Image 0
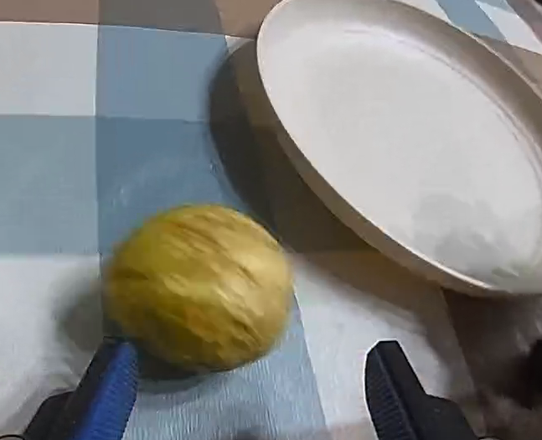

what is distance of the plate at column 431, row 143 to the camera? 27.8 cm
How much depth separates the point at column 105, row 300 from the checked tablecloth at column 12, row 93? 5.1 cm
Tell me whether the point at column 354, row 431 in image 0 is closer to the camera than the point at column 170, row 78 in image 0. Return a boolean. True
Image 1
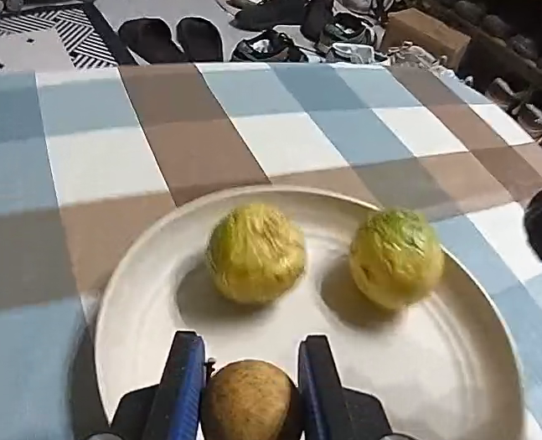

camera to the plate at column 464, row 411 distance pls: 25.0 cm
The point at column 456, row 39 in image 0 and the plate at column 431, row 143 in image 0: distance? 10.3 cm
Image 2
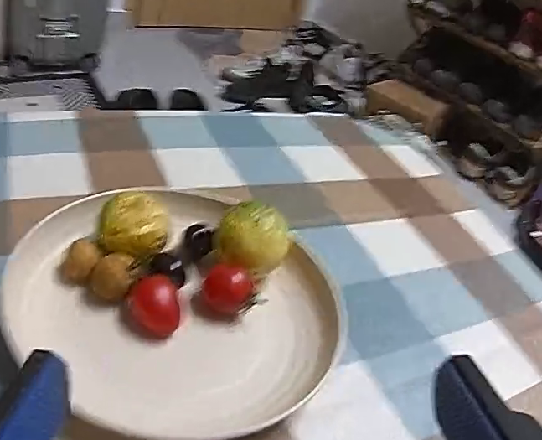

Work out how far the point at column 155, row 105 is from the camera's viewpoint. 169.7 cm
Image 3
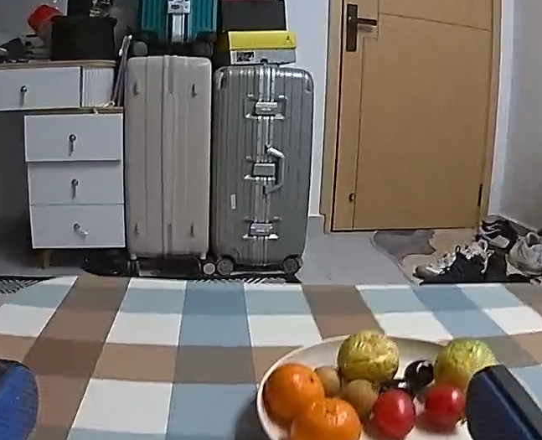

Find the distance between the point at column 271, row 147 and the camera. 192.1 cm
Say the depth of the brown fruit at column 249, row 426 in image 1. 10.5 cm
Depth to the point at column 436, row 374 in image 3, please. 40.9 cm
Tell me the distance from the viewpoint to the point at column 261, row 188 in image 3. 195.6 cm
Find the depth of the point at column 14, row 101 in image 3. 176.6 cm
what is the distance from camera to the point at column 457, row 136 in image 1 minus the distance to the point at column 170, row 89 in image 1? 6.1 cm
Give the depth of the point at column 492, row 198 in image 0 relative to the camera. 27.1 cm
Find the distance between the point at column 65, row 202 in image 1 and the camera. 29.8 cm
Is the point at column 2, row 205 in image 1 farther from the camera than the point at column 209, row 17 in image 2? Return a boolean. False
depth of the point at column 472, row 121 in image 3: 267.9 cm
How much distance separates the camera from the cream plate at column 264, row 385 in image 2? 30.1 cm
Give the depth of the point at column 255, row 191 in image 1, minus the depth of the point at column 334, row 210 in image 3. -238.6 cm
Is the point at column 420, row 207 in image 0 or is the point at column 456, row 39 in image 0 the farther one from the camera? The point at column 456, row 39 in image 0
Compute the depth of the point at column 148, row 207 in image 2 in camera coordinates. 35.1 cm
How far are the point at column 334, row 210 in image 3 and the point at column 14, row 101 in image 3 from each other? 164.8 cm
